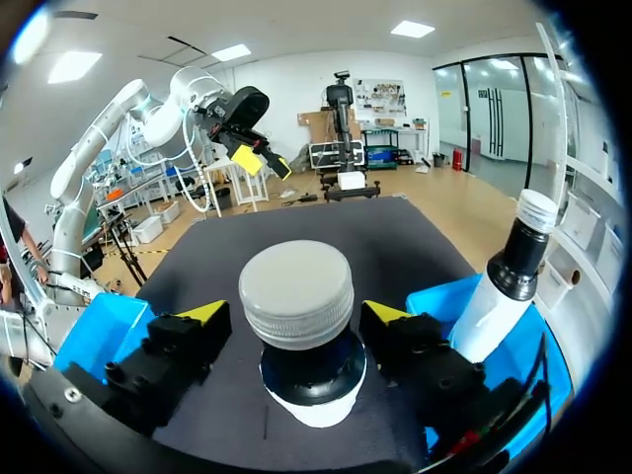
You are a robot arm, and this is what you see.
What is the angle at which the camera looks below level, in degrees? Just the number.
32
